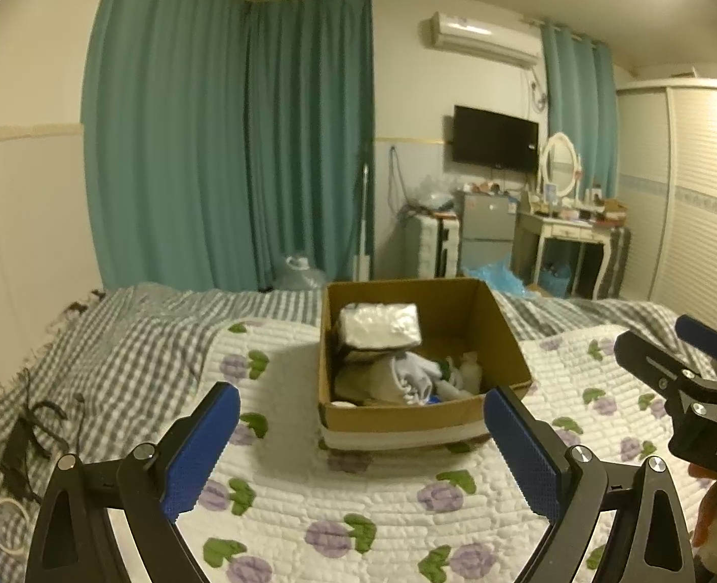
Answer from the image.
less depth (the spot at pixel [156, 343] vs the spot at pixel [479, 417]) - the spot at pixel [479, 417]
less depth (the spot at pixel [425, 473] vs the spot at pixel [574, 291]) - the spot at pixel [425, 473]
less depth (the spot at pixel [559, 152] vs the spot at pixel [126, 402]) - the spot at pixel [126, 402]
the spot at pixel [499, 104] z-depth - 190.4cm
